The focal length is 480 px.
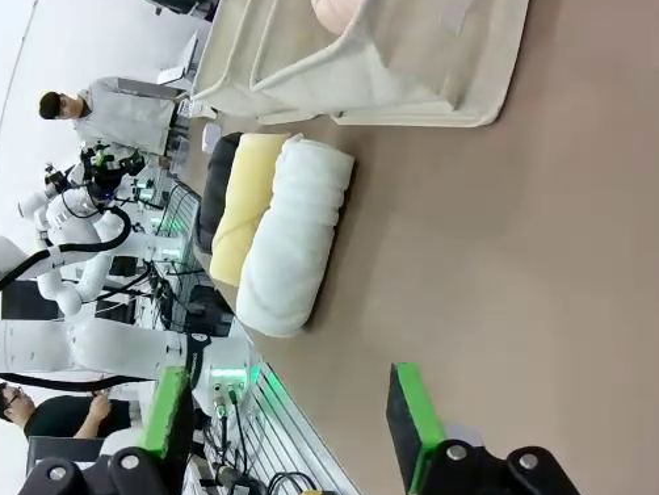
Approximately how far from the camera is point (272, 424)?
2.871 ft

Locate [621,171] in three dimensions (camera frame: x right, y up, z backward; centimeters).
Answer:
(16.7, 4.4, -23.5)

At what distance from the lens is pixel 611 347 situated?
0.728 ft

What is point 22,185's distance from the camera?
337.2cm

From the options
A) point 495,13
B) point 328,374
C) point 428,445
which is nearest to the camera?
point 428,445

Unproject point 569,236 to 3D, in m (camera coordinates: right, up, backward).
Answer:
(0.144, 0.007, -0.262)

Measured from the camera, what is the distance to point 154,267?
2.057 metres

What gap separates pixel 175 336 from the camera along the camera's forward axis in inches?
38.09

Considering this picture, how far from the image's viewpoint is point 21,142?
3274 millimetres

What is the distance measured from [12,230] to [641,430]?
4286mm

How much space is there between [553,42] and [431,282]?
20.3 centimetres

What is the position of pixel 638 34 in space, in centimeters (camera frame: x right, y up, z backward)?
(19.0, 13.1, -22.8)

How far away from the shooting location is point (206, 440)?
114.9 centimetres

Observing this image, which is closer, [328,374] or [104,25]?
[328,374]

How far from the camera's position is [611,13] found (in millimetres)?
246

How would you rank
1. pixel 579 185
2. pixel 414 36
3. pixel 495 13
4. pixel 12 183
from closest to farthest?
pixel 579 185 → pixel 414 36 → pixel 495 13 → pixel 12 183

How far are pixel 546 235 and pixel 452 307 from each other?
0.093m

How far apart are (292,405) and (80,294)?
148.5 centimetres

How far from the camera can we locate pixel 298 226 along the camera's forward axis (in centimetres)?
47.7

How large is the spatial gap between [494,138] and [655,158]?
0.441 feet

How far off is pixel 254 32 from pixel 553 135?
393 mm

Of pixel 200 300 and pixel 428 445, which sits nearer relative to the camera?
pixel 428 445

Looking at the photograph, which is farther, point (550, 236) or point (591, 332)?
point (550, 236)
